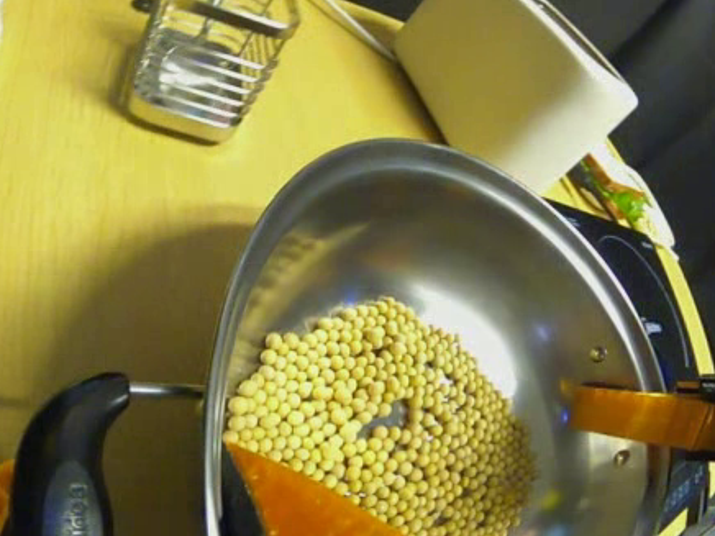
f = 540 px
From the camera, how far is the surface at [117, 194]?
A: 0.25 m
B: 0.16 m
A
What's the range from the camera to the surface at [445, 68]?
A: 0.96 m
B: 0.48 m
B
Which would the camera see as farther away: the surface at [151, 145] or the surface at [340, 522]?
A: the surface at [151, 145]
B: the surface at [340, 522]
A
